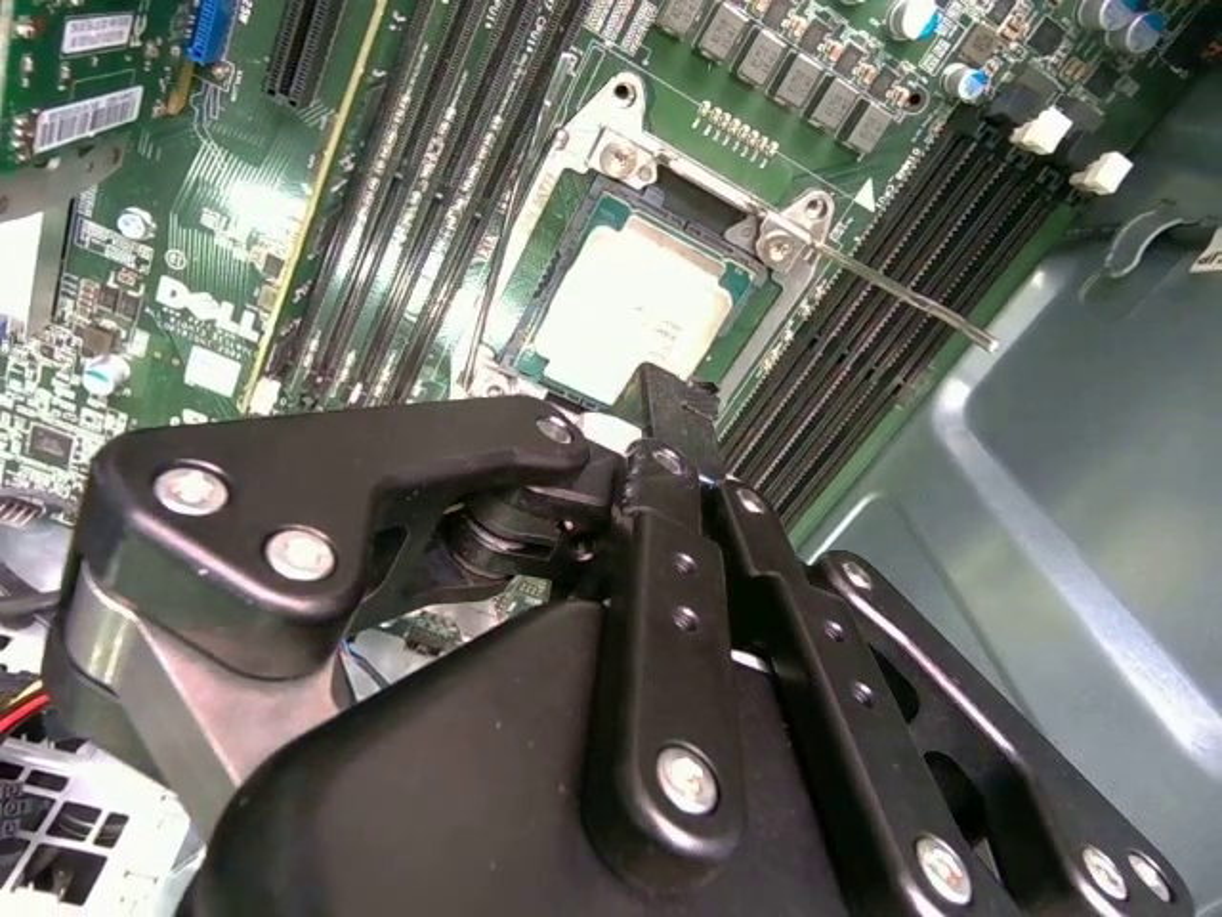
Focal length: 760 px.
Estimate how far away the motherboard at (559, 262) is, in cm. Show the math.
Physical size ≈ 25.4 cm
Edges: (52, 262), (1030, 262)
Apparent size = 1030 - 52 = 978 px
Depth = focal length · physical size / apparent size = 760 · 25.4 / 978 = 19.7 cm
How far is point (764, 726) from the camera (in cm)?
8.4
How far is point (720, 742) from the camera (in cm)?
6.9
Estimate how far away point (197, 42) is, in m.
0.157
